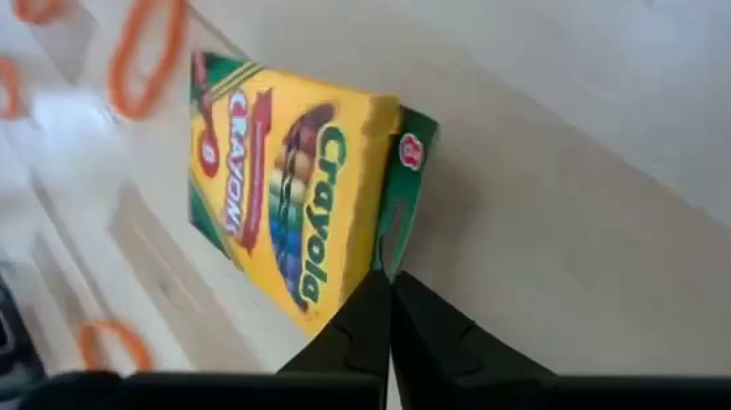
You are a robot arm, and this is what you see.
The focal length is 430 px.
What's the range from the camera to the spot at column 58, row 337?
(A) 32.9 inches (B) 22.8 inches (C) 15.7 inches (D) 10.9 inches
D
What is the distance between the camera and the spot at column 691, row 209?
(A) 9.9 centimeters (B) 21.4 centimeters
A
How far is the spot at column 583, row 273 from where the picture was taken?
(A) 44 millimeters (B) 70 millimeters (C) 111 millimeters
C
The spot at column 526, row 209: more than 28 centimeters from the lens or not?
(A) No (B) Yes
A
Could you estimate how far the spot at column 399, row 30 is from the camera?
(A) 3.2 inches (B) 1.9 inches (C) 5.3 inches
C
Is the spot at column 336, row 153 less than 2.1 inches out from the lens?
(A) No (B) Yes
A
